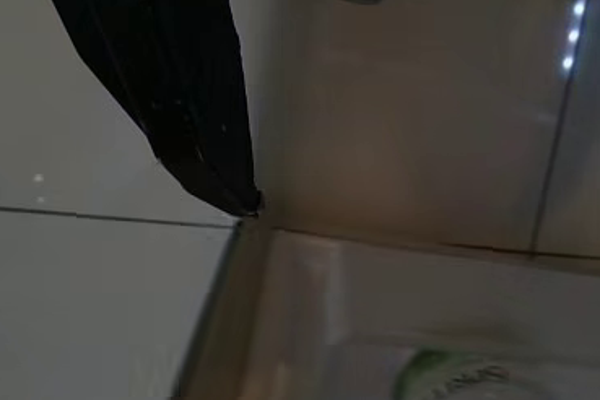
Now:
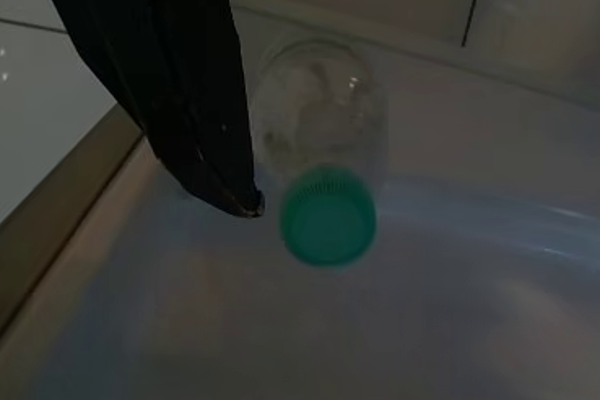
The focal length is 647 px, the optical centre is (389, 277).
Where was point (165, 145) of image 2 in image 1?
on the gripper
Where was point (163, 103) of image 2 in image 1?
on the gripper
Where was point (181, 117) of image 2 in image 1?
on the gripper
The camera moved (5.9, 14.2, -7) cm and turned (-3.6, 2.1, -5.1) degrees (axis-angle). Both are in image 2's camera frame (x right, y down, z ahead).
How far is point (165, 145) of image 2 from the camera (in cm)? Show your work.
In image 1: it moves with the camera, so can't triangulate
Depth by eye ≈ 8.3 cm
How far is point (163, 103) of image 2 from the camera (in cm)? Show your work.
In image 1: it moves with the camera, so can't triangulate
Depth by eye ≈ 7.7 cm
